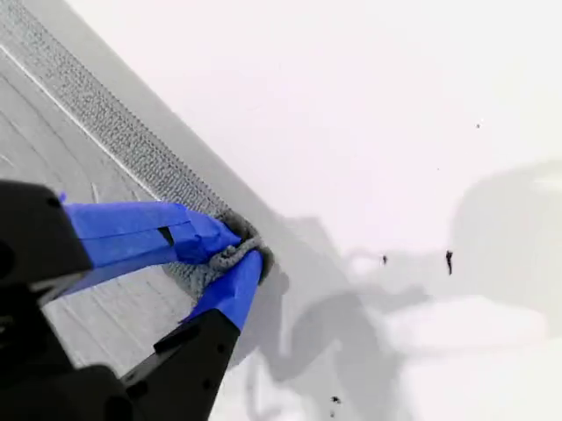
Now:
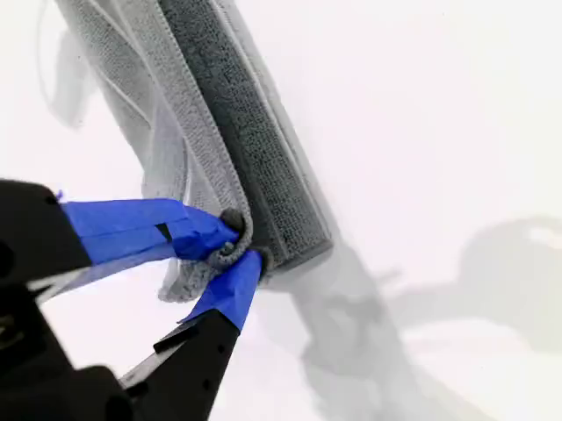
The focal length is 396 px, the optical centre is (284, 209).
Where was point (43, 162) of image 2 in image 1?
out of view
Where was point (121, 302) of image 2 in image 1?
out of view
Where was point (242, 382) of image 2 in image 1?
out of view
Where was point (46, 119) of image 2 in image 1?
out of view
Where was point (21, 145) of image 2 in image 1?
out of view
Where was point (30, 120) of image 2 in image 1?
out of view
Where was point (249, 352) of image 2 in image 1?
out of view
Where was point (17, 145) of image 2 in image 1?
out of view
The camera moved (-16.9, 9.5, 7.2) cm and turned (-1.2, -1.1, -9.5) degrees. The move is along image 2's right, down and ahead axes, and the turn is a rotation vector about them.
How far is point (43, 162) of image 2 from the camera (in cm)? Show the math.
In image 1: out of view, so can't triangulate
Depth by eye: about 32.0 cm
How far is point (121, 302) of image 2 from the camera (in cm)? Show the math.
In image 1: out of view, so can't triangulate
Depth by eye: about 29.2 cm
